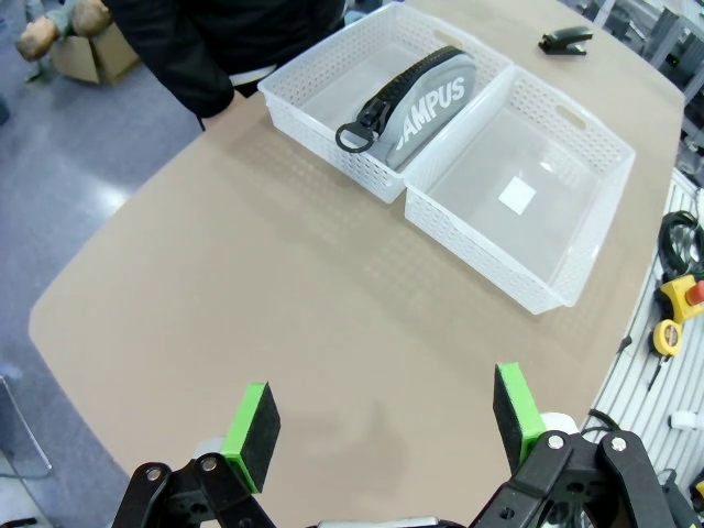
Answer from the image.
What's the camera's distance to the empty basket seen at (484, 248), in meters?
about 0.380 m
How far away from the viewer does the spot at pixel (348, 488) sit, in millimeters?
about 351 mm
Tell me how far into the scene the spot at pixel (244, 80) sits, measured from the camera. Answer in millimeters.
about 649 mm
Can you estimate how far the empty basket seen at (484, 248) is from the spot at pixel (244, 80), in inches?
about 20.9 in
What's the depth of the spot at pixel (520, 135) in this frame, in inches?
about 20.7 in
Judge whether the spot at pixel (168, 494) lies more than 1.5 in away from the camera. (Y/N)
Y
